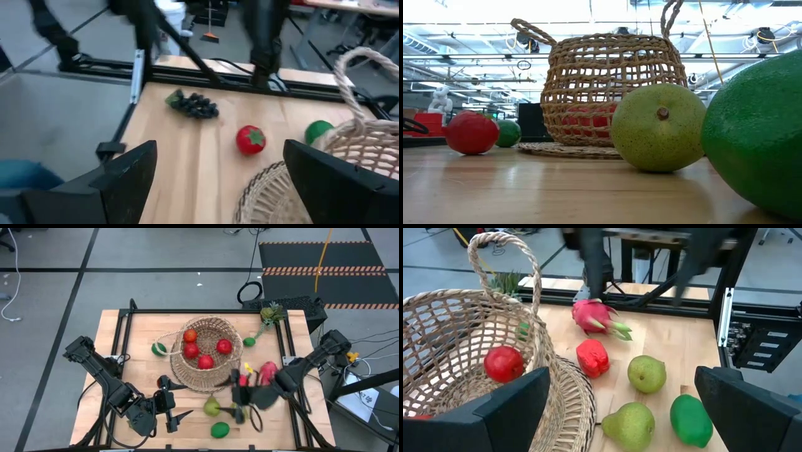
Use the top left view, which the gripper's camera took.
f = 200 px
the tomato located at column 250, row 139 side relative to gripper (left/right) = right
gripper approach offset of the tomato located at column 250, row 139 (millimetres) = 283
